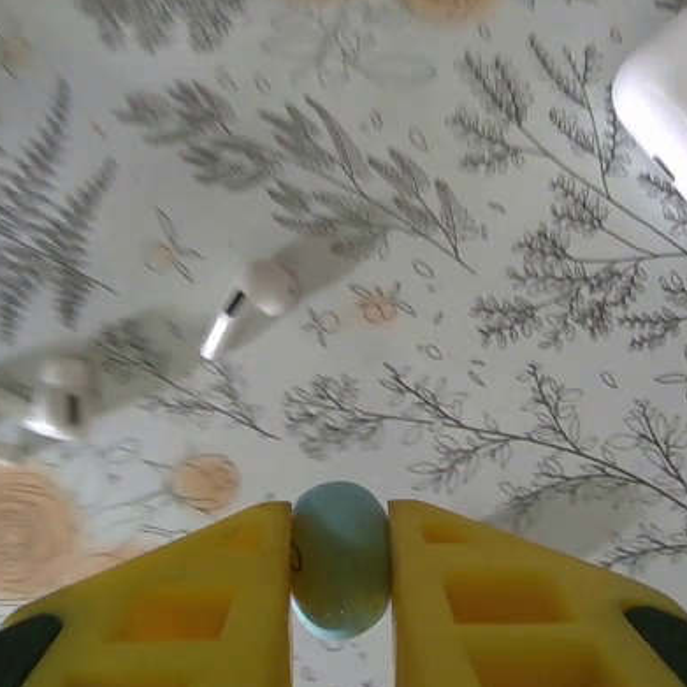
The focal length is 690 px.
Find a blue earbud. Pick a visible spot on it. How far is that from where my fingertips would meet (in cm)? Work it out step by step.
Where the fingertips would meet: pixel (340, 536), depth ~ 9.3 cm
Blue earbud: pixel (339, 566), depth ~ 8.6 cm
Ahead = object depth - fingertip depth = 8.6 - 9.3 = -0.7 cm
Right of the fingertips ~ 0.0 cm
Down from the fingertips ~ 0.1 cm
Straight-line distance = sqrt(ahead**2 + right**2 + down**2) = sqrt((-0.7)**2 + 0.0**2 + 0.1**2) = 0.7 cm
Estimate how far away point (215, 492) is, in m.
0.195
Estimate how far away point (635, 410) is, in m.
0.193
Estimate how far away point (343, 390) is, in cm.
19.5
